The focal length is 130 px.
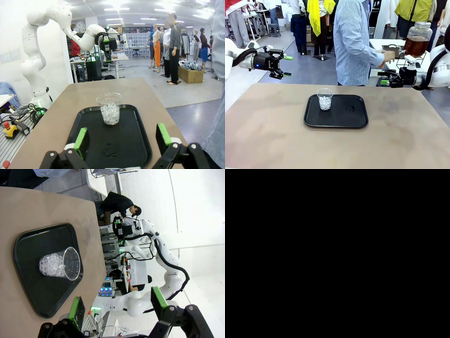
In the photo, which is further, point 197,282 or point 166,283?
point 197,282

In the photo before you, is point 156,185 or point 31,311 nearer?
point 31,311

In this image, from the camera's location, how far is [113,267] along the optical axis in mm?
2692

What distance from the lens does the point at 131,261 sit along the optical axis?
2.850 metres

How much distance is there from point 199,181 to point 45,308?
485.5cm

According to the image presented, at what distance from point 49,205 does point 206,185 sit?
15.658 ft

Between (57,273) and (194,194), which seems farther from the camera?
(194,194)

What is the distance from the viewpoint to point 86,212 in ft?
2.331

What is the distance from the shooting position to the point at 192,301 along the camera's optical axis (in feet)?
9.745

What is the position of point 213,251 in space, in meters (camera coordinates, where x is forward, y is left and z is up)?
(3.597, -3.548, 0.324)

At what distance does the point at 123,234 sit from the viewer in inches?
25.75

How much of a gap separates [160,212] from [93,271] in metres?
3.708

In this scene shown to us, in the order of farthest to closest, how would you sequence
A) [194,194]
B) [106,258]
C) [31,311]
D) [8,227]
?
[194,194] > [106,258] > [31,311] > [8,227]

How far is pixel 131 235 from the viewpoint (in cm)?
77.2

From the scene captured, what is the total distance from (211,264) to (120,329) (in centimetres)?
433.8

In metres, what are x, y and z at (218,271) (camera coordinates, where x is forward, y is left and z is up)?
(3.742, -3.957, -0.426)

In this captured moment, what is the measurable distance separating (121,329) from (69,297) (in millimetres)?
1022

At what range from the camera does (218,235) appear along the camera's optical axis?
3.377 metres

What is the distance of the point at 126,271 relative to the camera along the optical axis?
2858 millimetres

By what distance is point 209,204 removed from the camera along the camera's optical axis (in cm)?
311.7

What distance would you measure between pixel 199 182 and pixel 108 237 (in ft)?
11.867

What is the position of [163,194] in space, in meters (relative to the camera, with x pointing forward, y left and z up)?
(3.483, -1.541, 2.109)

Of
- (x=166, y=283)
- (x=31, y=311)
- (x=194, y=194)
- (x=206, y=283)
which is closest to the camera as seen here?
(x=31, y=311)
